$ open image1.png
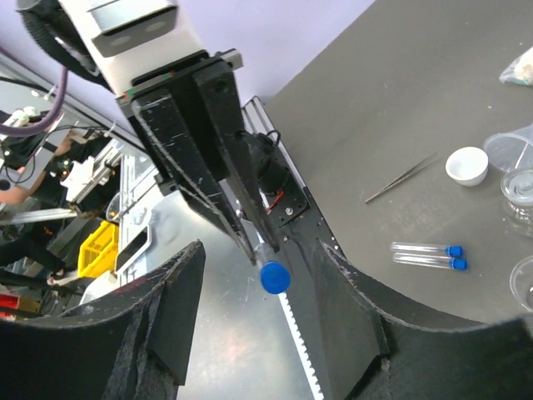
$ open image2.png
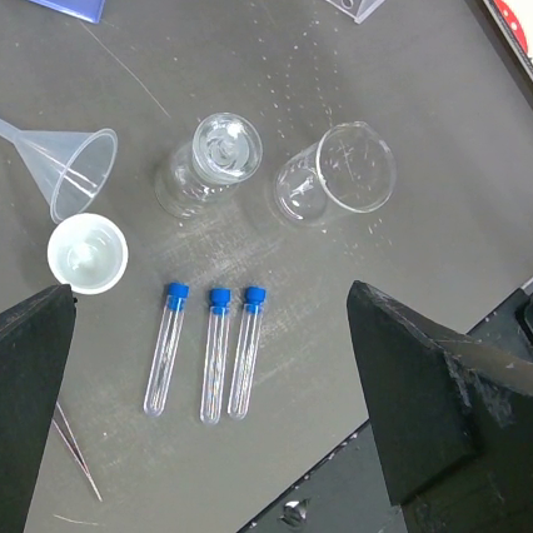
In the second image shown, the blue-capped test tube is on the left.
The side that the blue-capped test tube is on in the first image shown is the right.
